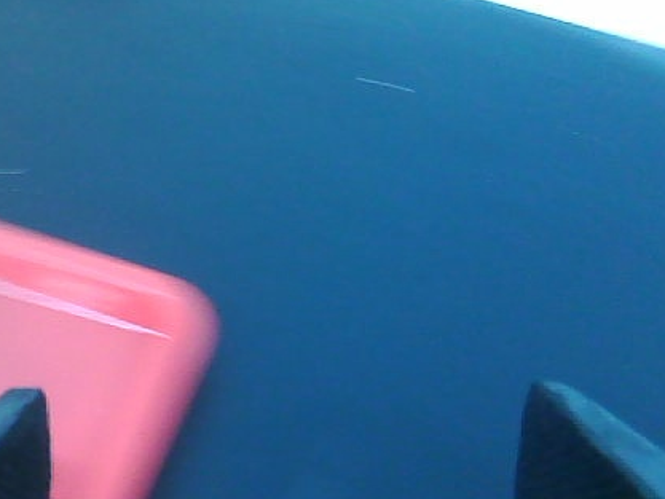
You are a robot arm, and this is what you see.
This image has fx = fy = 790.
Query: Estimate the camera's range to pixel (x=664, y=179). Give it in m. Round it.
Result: 0.60 metres
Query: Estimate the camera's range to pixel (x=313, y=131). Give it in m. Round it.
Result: 0.58 metres
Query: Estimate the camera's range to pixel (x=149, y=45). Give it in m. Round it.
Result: 0.61 metres
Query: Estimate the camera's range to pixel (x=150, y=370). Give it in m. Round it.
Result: 0.46 metres
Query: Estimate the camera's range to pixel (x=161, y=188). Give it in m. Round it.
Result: 0.53 metres
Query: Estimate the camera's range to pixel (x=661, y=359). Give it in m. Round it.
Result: 0.51 metres
